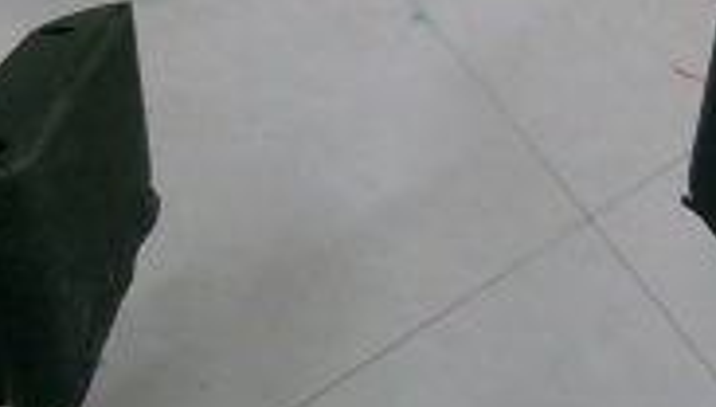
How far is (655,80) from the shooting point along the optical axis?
0.16 m

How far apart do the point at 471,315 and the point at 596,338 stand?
0.83 inches

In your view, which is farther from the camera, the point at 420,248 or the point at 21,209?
the point at 420,248

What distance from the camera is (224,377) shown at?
128mm

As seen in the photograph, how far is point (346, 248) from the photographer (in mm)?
140

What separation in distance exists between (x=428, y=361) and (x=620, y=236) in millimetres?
42

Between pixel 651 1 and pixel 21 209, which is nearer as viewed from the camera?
pixel 21 209

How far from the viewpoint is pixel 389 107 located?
15.2cm

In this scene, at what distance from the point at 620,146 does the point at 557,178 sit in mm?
15

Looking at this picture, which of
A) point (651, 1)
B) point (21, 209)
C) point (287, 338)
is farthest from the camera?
point (651, 1)

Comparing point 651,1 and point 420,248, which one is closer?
point 420,248

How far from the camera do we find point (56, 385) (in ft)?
0.28

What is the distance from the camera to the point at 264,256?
137 mm

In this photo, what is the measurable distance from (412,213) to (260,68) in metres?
0.04

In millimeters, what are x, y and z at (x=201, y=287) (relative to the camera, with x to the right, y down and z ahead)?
(-24, 13, 133)

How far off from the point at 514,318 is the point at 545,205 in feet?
0.07

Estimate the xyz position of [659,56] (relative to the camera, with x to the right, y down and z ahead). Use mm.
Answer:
(60, -29, 167)

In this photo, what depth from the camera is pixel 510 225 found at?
14.6 cm

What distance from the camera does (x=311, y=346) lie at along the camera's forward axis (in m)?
0.13

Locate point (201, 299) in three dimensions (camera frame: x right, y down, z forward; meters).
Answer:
(-0.024, 0.015, 0.132)

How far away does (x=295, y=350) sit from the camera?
0.430 feet

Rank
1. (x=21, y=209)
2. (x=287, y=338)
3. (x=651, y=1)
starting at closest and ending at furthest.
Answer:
(x=21, y=209) < (x=287, y=338) < (x=651, y=1)

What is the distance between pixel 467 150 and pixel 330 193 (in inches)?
1.04
